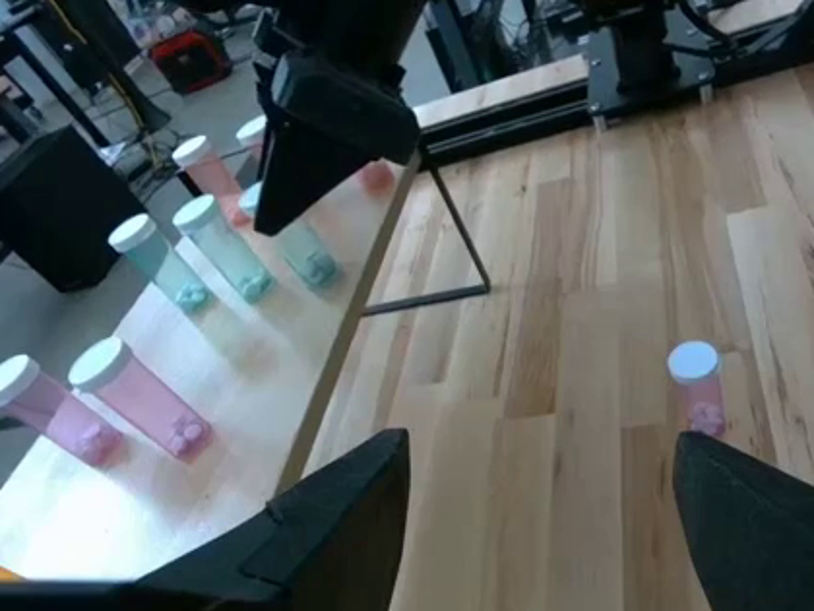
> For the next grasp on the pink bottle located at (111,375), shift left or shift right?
left
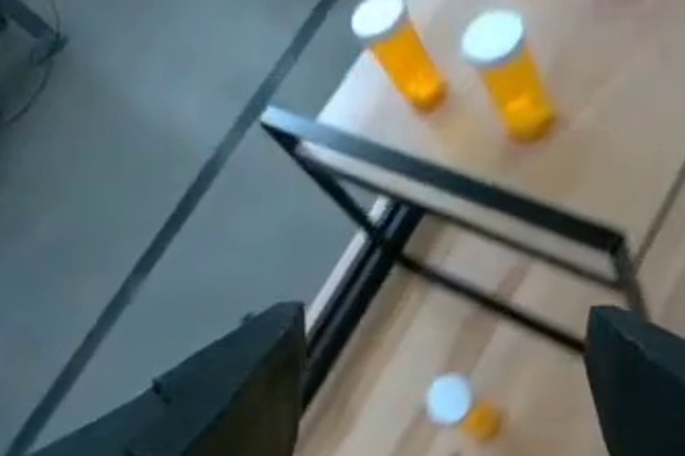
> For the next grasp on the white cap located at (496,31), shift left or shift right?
right
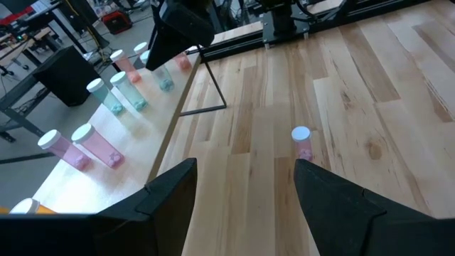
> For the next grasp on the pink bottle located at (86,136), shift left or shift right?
left
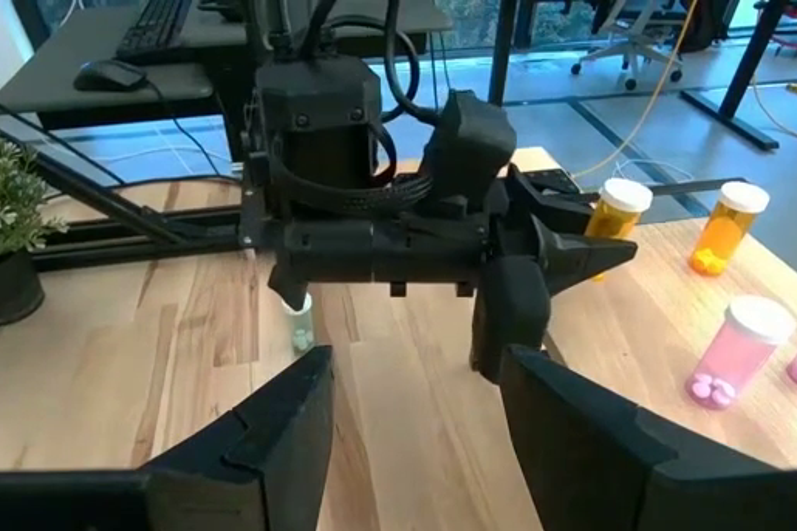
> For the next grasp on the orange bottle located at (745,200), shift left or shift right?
right
